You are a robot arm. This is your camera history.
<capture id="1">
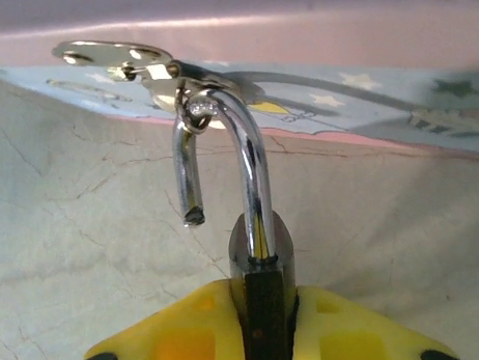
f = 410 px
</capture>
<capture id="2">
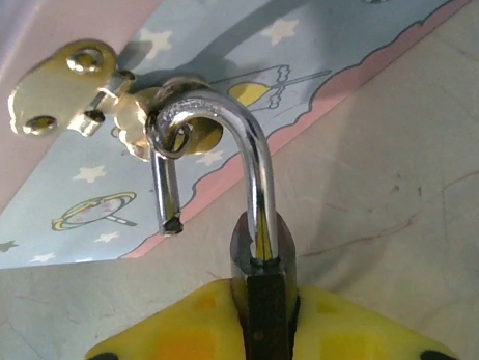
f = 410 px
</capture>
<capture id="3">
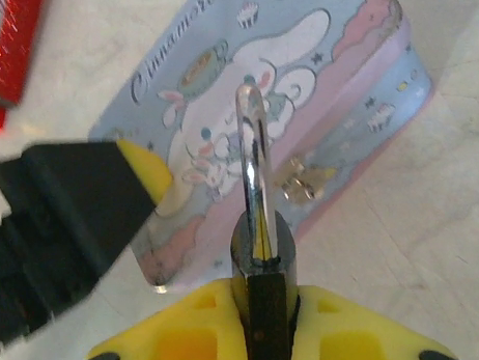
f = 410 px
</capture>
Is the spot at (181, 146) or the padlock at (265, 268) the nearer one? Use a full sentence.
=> Between the spot at (181, 146) and the padlock at (265, 268), the one closer to the camera is the padlock at (265, 268).
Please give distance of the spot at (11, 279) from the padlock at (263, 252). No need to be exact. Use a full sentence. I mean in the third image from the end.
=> A straight line from the spot at (11, 279) to the padlock at (263, 252) would be 6 inches long.
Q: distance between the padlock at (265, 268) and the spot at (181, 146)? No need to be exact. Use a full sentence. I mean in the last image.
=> Taking depth into account, the padlock at (265, 268) and the spot at (181, 146) are 6 inches apart.
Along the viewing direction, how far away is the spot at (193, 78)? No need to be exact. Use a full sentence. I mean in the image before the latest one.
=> From the lens, the spot at (193, 78) is about 3 inches away.
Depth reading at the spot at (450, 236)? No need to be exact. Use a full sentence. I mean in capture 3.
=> The camera is separated from the spot at (450, 236) by 8 inches.
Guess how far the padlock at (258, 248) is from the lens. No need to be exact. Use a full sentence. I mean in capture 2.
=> The padlock at (258, 248) has a depth from the camera of 3 inches.
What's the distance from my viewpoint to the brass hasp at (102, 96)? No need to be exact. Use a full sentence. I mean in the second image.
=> Measured from the camera, the brass hasp at (102, 96) is 3 inches away.
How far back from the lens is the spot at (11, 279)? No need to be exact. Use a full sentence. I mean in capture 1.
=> The camera sees the spot at (11, 279) at a depth of 7 inches.
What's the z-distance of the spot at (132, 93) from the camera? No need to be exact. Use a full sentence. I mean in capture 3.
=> The camera is separated from the spot at (132, 93) by 10 inches.
